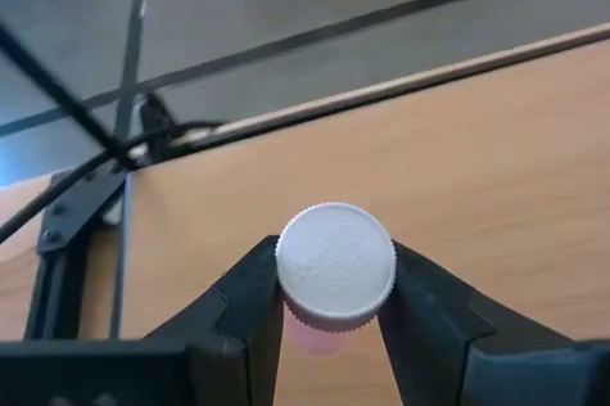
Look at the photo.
The range from the camera to the white cap is 0.091 metres.
A grasp on the white cap requires a jaw opening of about 0.025 metres.
